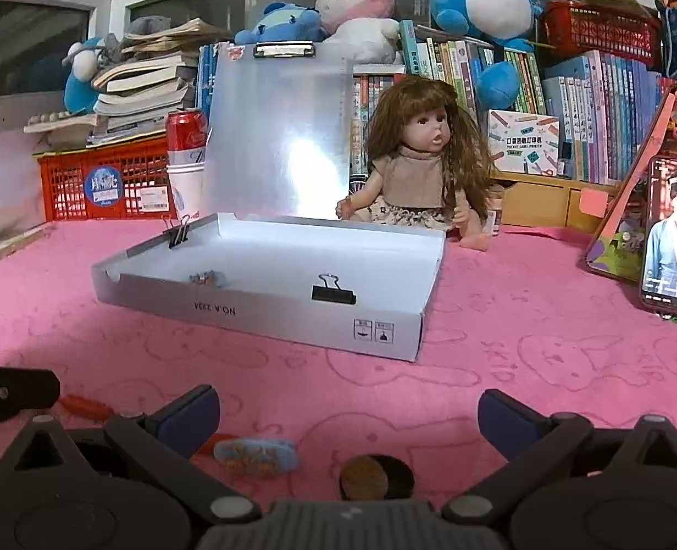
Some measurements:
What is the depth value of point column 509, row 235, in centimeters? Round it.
I'd estimate 58 cm.
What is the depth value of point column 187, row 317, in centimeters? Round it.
I'd estimate 31 cm.
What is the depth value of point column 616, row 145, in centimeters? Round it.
I'd estimate 55 cm.
